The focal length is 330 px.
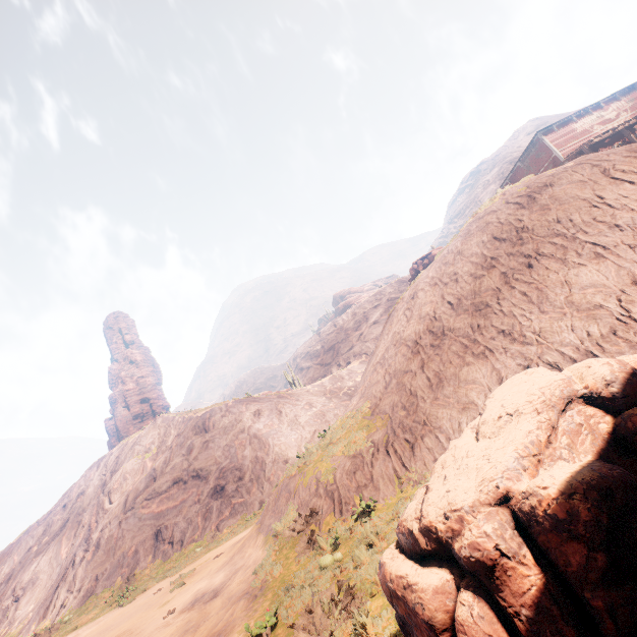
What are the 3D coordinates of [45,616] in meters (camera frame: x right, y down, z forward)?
(-18.59, 20.27, 22.03)

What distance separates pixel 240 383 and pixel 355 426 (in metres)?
64.7

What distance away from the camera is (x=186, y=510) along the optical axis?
2372 centimetres

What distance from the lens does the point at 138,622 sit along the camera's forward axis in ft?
38.6

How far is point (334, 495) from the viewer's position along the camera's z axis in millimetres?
10732

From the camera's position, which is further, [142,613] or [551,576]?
[142,613]

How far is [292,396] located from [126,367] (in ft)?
139

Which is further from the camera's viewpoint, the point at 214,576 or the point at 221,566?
the point at 221,566

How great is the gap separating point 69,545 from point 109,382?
35490 millimetres

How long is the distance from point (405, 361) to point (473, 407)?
4470 mm

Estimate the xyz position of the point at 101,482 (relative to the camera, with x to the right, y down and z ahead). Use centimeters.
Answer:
(-2497, 1893, 3735)

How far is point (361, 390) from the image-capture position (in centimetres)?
1843

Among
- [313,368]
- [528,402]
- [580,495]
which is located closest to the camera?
[580,495]

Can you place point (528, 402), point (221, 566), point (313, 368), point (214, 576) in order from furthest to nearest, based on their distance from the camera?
point (313, 368) → point (221, 566) → point (214, 576) → point (528, 402)

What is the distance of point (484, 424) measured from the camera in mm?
4285

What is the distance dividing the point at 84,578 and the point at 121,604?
34.3 ft

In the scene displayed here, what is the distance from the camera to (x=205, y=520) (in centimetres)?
2241

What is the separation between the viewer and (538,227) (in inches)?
462

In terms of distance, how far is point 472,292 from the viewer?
13.1m

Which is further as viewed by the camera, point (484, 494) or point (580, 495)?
point (484, 494)

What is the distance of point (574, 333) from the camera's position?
904 centimetres

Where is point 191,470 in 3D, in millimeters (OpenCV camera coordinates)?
(-10235, 12313, 26212)

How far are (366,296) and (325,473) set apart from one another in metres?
54.7
